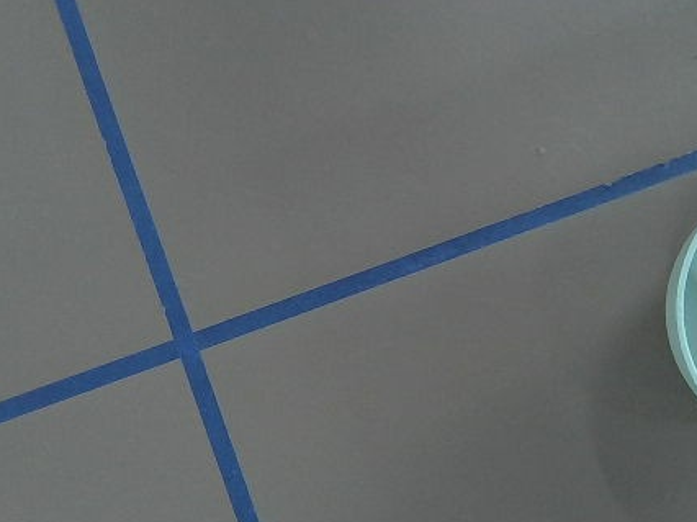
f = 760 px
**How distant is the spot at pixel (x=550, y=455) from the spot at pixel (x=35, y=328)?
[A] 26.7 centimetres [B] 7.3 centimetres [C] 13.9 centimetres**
A

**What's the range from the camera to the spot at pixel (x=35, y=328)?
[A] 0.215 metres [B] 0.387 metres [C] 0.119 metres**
B

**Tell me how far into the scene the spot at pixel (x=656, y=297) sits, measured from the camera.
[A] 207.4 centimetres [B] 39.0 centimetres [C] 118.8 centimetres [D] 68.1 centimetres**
B

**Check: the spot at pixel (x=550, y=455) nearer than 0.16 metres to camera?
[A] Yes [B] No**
B

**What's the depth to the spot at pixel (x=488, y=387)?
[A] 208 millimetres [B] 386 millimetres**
B

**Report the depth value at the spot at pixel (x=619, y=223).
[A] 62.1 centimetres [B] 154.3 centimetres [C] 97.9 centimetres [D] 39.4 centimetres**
D

